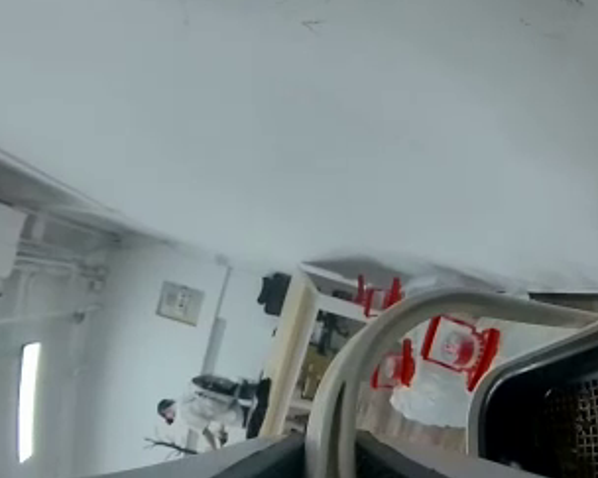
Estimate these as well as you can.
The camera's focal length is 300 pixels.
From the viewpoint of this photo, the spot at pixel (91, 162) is 33.2 in away.
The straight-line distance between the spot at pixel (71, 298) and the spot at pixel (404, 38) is 156.4 in.
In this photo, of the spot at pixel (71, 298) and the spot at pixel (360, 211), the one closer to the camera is the spot at pixel (360, 211).
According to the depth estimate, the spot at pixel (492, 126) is 10.2 in from the camera.
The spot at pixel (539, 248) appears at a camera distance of 19.0 in.
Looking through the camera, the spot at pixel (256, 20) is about 10.4 in away.
